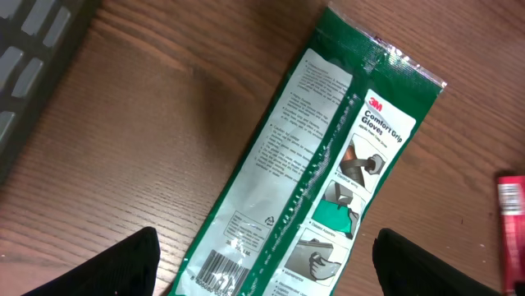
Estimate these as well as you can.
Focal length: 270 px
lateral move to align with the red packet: 27.5 centimetres to the right
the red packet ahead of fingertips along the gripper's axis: 17.6 centimetres
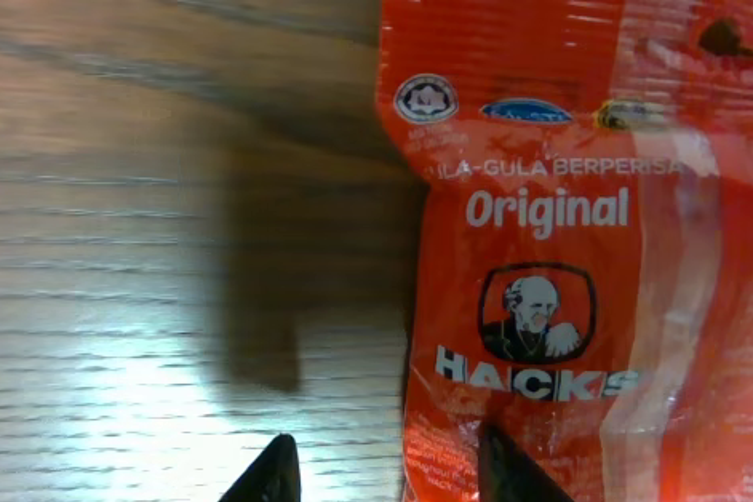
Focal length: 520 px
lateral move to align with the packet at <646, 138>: 5.2 centimetres to the right
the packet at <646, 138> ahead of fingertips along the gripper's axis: 3.1 centimetres
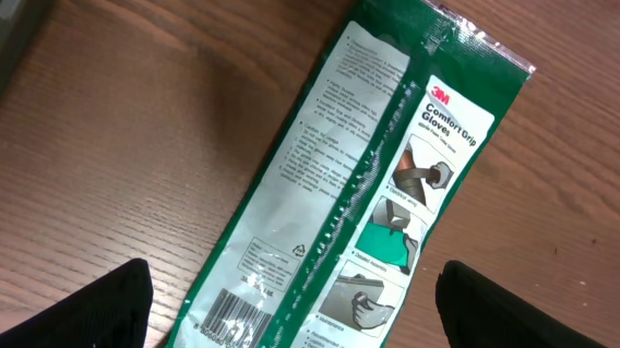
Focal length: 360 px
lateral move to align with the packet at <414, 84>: 8.4 centimetres to the right
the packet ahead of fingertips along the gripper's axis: 16.9 centimetres
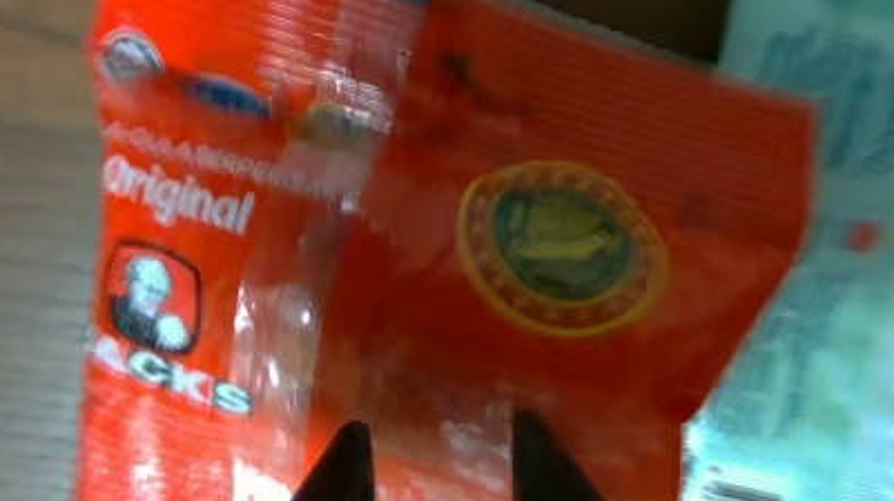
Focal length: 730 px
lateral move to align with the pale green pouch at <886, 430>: 7.9 centimetres to the right
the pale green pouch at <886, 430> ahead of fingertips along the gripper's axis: 2.6 centimetres
